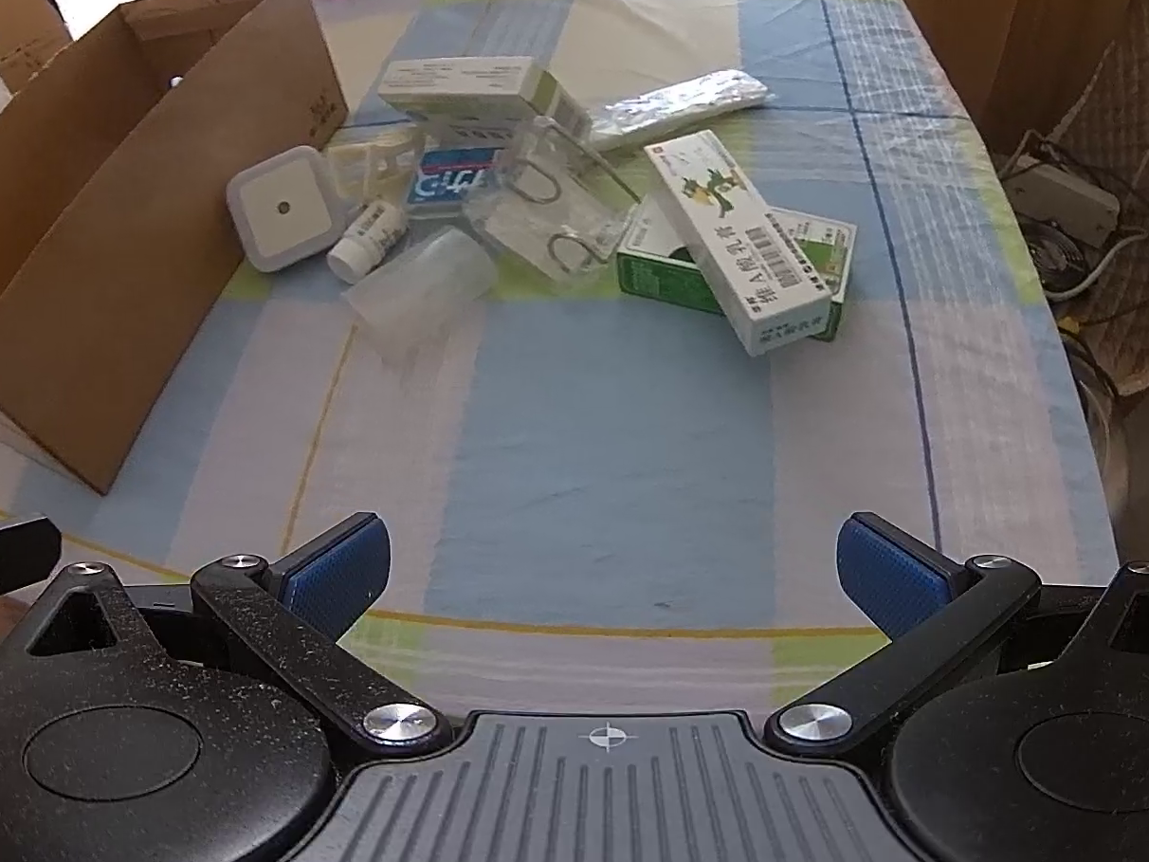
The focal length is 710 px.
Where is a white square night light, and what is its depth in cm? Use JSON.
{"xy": [282, 205], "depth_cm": 38.2}
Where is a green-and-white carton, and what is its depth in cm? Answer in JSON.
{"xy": [747, 243], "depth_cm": 30.9}
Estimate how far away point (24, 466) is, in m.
0.33
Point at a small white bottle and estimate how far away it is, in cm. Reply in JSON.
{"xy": [368, 243], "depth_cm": 38.2}
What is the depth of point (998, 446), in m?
0.30
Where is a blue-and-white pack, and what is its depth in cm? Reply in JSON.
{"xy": [453, 184], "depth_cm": 39.0}
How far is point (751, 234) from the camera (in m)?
0.31
